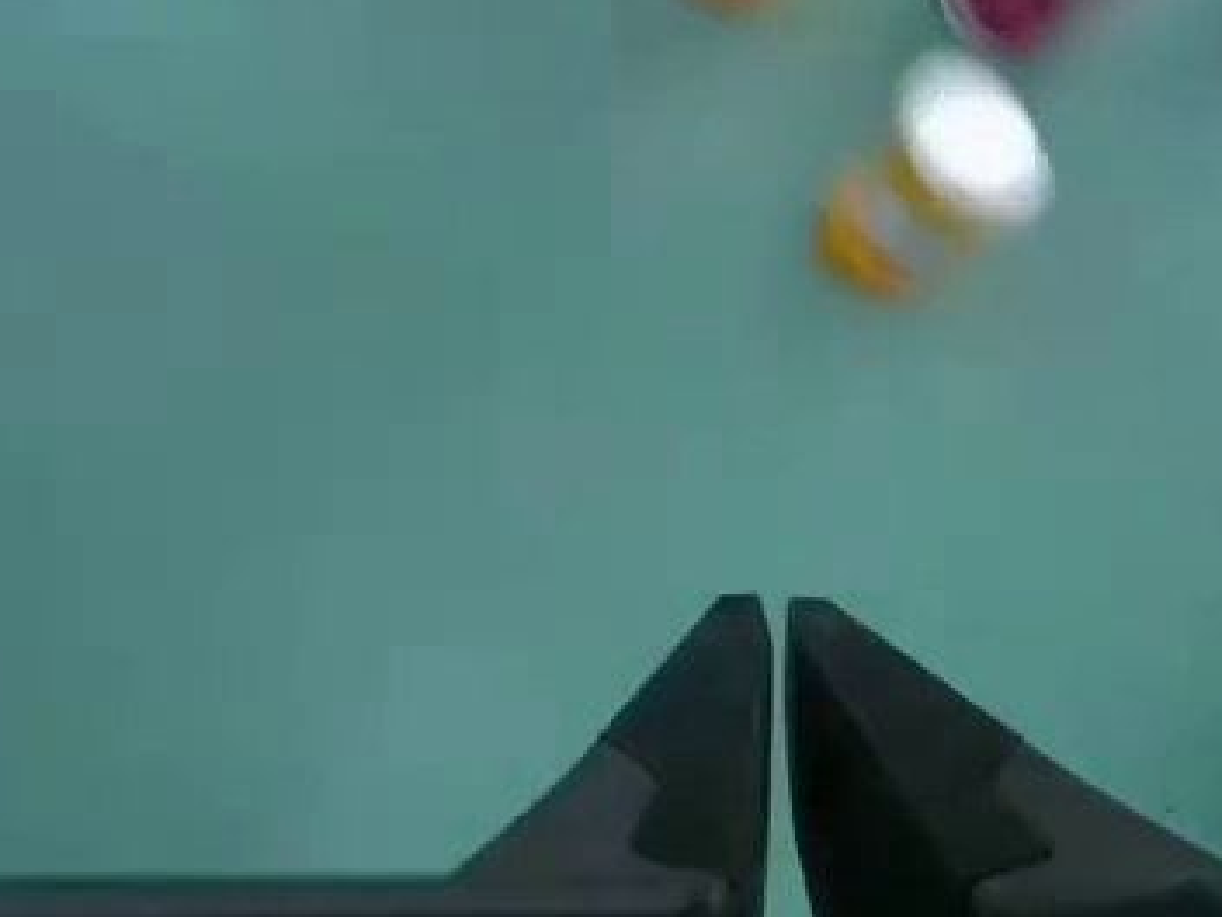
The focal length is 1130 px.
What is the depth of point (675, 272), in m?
0.342
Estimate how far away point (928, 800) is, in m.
0.066
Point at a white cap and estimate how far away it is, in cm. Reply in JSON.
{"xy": [963, 119], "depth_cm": 32.0}
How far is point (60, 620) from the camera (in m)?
0.250
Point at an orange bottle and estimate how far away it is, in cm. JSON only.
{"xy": [949, 189], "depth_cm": 31.8}
